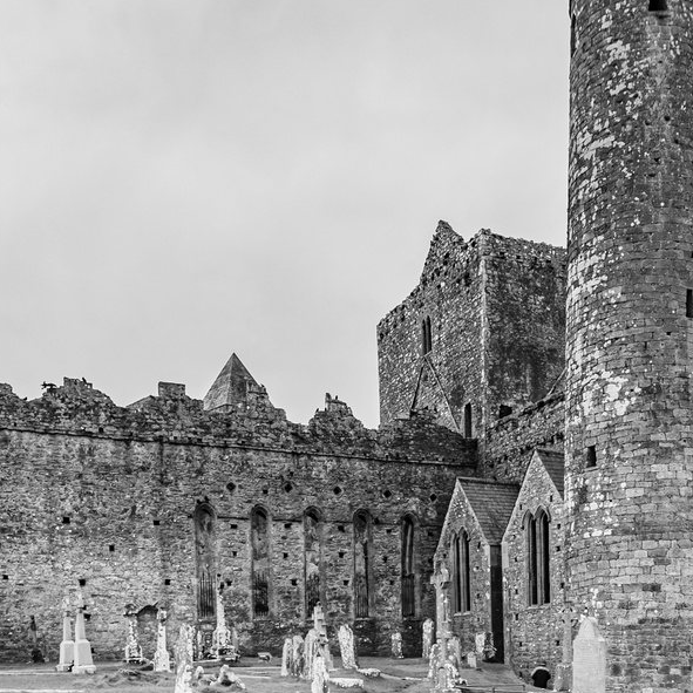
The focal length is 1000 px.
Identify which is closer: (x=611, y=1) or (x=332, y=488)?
(x=611, y=1)

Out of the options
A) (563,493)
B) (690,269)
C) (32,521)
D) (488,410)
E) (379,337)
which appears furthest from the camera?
(379,337)

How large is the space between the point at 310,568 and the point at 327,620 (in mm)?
1884

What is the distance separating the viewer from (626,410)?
20.8 meters

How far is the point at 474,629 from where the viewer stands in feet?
101

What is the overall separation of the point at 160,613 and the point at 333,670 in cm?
869

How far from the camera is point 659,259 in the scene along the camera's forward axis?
21.1 m

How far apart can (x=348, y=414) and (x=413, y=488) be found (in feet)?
11.5

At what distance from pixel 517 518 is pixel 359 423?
7994 millimetres

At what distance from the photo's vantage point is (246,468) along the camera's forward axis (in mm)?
33734

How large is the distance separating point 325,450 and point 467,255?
11.1 meters

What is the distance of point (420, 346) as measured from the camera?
147 ft

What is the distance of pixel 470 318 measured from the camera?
40.1 metres

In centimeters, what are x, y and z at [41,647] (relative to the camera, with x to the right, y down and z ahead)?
(-899, 894, 3028)

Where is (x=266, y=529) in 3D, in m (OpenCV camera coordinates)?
(-2.63, 6.12, 33.67)

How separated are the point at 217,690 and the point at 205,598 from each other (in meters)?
13.6

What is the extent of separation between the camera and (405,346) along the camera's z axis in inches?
1823

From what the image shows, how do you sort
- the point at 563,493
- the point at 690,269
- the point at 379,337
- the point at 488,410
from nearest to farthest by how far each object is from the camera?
the point at 690,269 → the point at 563,493 → the point at 488,410 → the point at 379,337

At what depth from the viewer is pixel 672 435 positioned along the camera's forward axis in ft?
66.8

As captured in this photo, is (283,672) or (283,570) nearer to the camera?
(283,672)

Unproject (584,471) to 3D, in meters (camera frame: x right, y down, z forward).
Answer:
(5.24, 2.76, 21.71)

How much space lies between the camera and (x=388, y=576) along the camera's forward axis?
34.8m

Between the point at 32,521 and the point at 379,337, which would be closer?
the point at 32,521
